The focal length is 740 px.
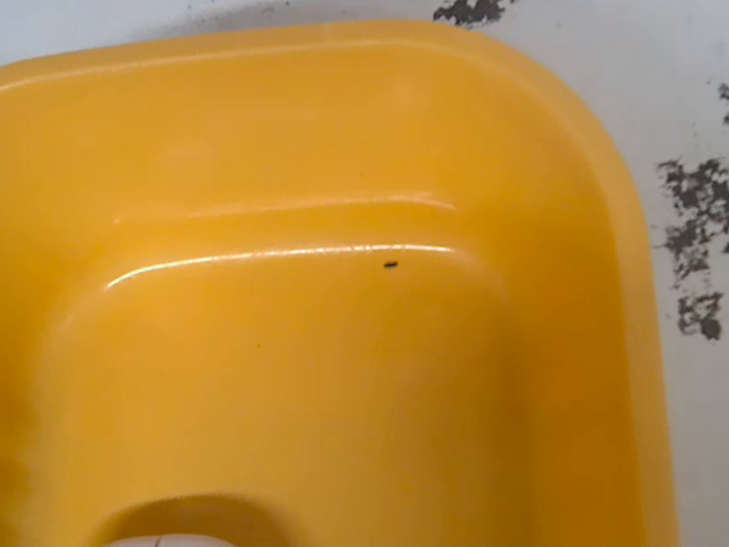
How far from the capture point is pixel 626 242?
0.420 feet

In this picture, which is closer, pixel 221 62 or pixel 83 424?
pixel 221 62

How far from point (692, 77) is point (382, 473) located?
133mm

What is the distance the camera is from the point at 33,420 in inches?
7.57

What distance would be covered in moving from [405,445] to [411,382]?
0.051 feet

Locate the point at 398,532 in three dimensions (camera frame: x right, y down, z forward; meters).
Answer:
(0.009, 0.060, 0.175)

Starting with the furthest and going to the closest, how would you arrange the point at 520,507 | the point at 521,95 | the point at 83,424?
the point at 83,424
the point at 520,507
the point at 521,95

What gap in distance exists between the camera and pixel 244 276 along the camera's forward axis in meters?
0.205

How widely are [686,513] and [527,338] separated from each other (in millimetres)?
55

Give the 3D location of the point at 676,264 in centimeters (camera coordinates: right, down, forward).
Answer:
(8.1, -0.1, 19.3)

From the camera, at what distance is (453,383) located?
18.7 centimetres

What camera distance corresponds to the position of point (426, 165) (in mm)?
177

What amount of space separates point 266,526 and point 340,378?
40mm

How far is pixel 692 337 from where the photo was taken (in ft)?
0.607

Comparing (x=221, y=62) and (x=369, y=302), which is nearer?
(x=221, y=62)

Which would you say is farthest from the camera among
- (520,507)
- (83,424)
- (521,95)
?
(83,424)

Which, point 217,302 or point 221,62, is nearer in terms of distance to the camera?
point 221,62

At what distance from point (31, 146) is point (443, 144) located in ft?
0.293

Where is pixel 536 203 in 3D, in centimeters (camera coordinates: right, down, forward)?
(3.8, -1.3, 16.6)

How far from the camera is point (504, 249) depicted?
0.618ft

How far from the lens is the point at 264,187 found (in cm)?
18.5

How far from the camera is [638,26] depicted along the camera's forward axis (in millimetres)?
223

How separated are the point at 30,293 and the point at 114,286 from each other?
0.89 inches
